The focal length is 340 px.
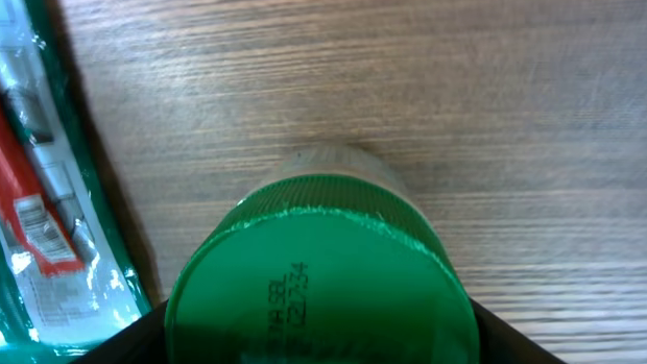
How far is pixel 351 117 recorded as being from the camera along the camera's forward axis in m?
0.142

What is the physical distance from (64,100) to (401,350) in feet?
0.538

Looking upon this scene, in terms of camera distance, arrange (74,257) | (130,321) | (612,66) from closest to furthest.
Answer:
(612,66) → (74,257) → (130,321)

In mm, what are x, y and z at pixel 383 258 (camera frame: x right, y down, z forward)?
(11, 14, 62)

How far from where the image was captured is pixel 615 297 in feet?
0.500

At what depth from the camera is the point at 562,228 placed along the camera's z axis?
0.146 metres

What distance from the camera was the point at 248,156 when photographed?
0.495 feet

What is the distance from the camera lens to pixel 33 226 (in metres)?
0.147

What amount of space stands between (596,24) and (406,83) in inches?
2.77

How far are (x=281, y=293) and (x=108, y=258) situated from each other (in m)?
0.135

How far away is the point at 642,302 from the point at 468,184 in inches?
3.84

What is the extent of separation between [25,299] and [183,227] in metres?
0.094

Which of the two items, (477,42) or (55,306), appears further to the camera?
(55,306)

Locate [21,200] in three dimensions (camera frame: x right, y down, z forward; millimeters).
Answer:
(-130, 8, 143)

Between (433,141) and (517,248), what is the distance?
6.3 cm

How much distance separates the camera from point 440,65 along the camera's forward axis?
133 millimetres

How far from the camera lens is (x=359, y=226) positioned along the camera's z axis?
0.198 feet

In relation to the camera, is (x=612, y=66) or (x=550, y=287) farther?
(x=550, y=287)

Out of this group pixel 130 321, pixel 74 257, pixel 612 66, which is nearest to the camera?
pixel 612 66

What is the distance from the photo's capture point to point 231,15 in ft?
0.443

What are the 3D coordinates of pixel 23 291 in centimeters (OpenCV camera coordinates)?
(-15.3, 5.6, 17.0)

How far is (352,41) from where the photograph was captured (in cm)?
13.3
